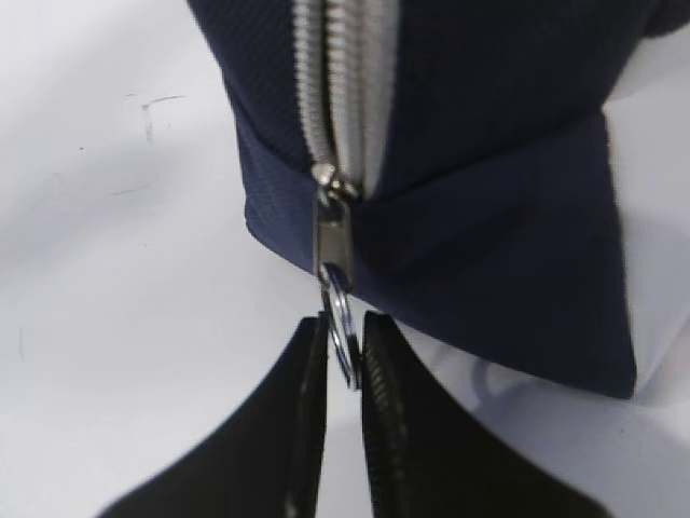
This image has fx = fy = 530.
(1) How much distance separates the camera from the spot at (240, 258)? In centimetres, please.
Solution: 20.6
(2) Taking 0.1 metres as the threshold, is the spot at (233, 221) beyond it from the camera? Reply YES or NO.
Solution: YES
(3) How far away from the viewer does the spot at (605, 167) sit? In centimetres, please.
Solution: 10.8
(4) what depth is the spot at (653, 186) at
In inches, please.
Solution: 4.7
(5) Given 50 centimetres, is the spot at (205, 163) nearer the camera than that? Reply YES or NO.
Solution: YES
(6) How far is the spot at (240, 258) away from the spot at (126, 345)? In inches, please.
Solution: 2.0
